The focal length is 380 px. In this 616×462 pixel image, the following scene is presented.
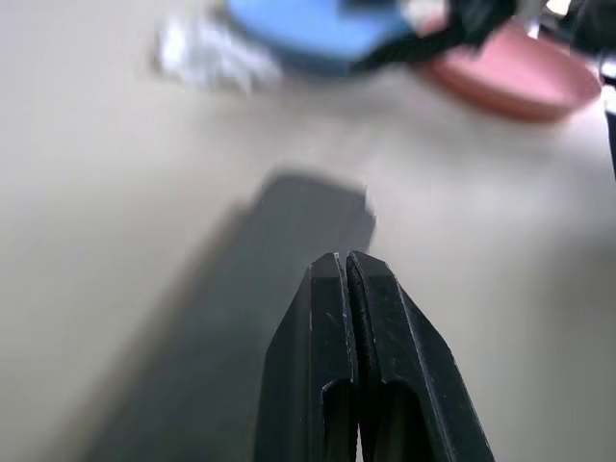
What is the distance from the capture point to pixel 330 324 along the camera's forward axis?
0.065 m

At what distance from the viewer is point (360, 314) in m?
0.069

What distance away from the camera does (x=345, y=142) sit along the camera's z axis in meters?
0.271

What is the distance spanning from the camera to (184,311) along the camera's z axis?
0.511 feet

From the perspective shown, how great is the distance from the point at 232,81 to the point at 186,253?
167 mm

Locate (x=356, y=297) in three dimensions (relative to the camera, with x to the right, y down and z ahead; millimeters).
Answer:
(9, 12, 73)

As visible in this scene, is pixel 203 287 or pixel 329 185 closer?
pixel 203 287

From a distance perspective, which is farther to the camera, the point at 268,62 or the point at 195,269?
the point at 268,62

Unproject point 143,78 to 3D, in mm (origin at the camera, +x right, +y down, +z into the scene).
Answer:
(-123, -116, 284)

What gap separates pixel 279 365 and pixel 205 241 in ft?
0.445

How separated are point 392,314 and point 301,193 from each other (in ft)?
0.492

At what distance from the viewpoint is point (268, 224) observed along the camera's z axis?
19.5cm

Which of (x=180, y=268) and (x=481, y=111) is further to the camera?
(x=481, y=111)

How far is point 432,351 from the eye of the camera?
63 millimetres

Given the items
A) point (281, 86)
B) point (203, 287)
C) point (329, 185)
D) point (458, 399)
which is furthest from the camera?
point (281, 86)

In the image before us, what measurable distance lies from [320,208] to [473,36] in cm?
15.6

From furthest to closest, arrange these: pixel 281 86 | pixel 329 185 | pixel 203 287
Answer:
pixel 281 86 → pixel 329 185 → pixel 203 287

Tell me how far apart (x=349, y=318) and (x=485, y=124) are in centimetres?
31.6

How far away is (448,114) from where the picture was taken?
0.327 m

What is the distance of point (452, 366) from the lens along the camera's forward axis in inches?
2.43

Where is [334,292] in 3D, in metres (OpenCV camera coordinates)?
(0.005, 0.011, 0.072)

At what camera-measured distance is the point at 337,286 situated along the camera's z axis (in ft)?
0.243

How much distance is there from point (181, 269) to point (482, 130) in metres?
0.270
